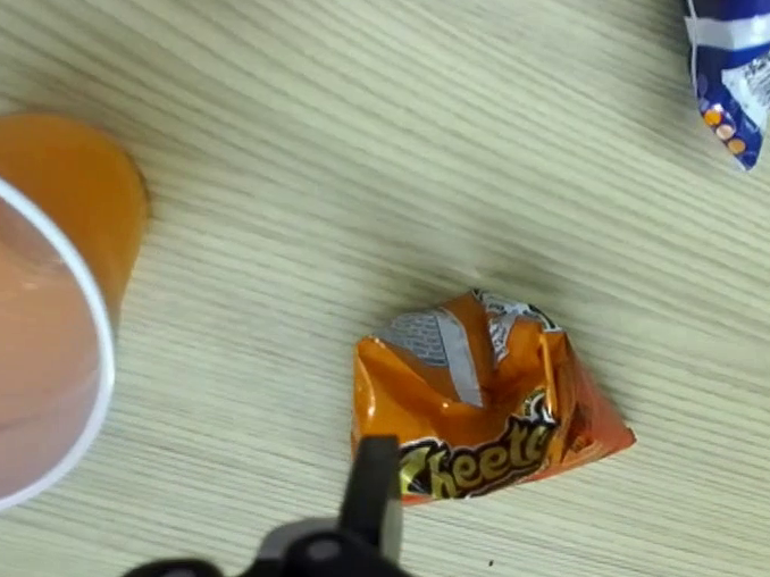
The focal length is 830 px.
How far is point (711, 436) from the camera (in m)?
0.352
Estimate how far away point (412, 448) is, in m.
0.254
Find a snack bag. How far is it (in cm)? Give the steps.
Position in the image: (504, 403)
Endpoints: (350, 438), (580, 360)
Apparent size = √((580 − 350)² + (438 − 360)²) = 243 px
True size ≈ 7.9 cm
Distance from the camera = focal length × true size ÷ apparent size = 830 × 7.9 ÷ 243 = 27.0 cm
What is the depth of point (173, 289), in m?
0.297
